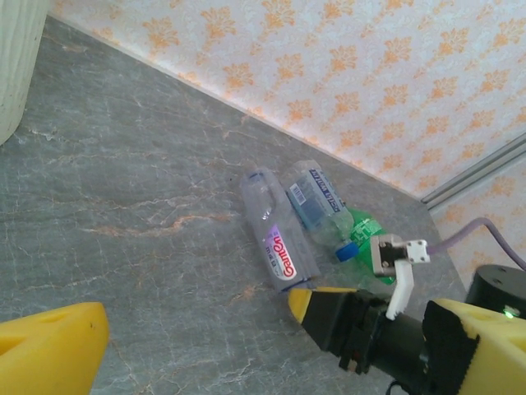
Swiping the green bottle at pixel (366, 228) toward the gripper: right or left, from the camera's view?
Left
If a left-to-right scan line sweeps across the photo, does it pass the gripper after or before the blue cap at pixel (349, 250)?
Before
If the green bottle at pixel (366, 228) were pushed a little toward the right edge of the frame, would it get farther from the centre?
Yes
